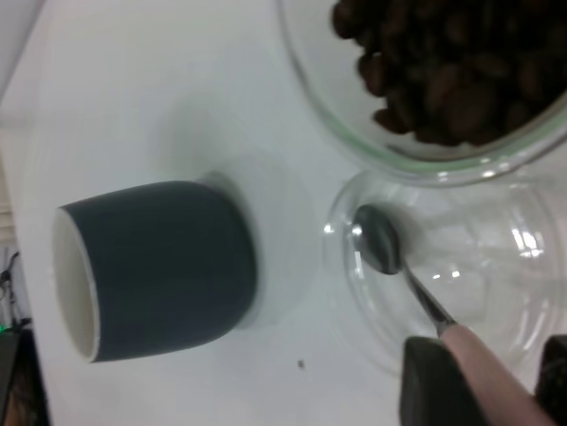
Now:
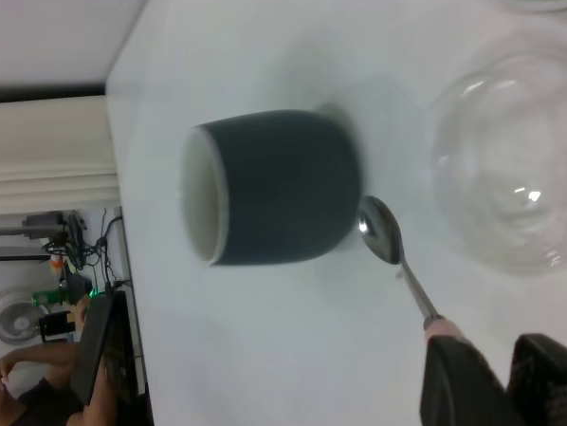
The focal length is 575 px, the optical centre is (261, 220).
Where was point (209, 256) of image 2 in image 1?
[87, 352]
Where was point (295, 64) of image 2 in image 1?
[181, 124]
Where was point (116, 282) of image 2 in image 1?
[22, 319]
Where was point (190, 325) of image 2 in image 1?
[92, 383]
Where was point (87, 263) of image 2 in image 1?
out of view
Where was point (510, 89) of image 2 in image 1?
[391, 184]
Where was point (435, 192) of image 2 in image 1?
[324, 280]
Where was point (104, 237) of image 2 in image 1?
[8, 271]
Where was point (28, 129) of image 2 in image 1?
out of view
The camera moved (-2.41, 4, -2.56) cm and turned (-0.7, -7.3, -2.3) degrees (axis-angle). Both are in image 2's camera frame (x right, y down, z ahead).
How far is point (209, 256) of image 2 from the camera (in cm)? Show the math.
In image 1: (87, 352)
Lens distortion: small
Corrected for the turn = (87, 352) rotated by (0.7, 7.3, 2.3) degrees = (160, 335)
Shift in y = 335 − 256 = 79 px
Pixels from centre = 335 − 220 = 115 px
Depth = (focal length × move down − pixels from centre × move ahead) / shift = (575 × 4 − 115 × (-2.56)) / 79 = (2300 − (-294.4)) / 79 = 2594.4 / 79 = 32.8 cm
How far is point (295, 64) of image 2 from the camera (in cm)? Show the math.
In image 1: (181, 124)
Lens distortion: small
Corrected for the turn = (181, 124) rotated by (0.7, 7.3, 2.3) degrees = (259, 116)
Shift in y = 116 − 64 = 52 px
Pixels from centre = 116 − 220 = -104 px
Depth = (focal length × move down − pixels from centre × move ahead) / shift = (575 × 4 − (-104) × (-2.56)) / 52 = (2300 − 266.24) / 52 = 2033.76 / 52 = 39.1 cm
